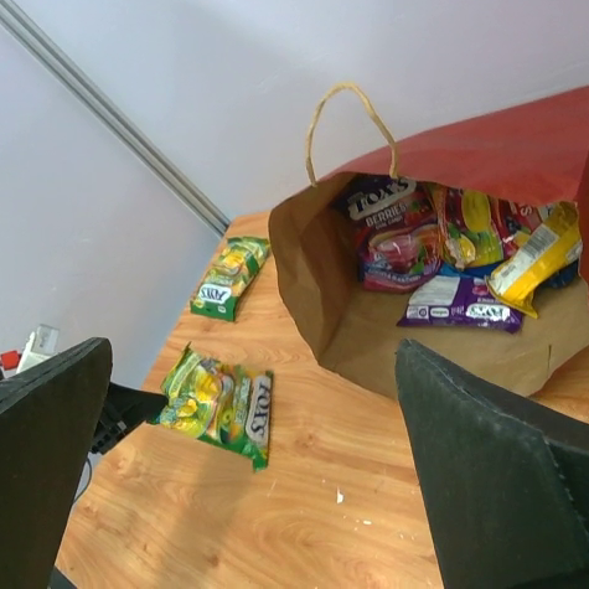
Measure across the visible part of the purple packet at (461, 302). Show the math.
True size ~ 11.1 cm
Opposite edges: (410, 299), (507, 306)
Size in the image = sqrt((507 - 410)**2 + (306 - 299)**2) = 97 px
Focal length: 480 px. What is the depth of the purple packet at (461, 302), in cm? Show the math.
Depth = focal length * true size / size in the image = 480 * 11.1 / 97 = 54.9 cm
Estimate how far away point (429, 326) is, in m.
0.550
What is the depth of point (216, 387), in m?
0.607
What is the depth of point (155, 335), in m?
0.961
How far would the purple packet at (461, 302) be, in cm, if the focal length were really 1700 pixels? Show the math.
Depth = focal length * true size / size in the image = 1700 * 11.1 / 97 = 194.5 cm
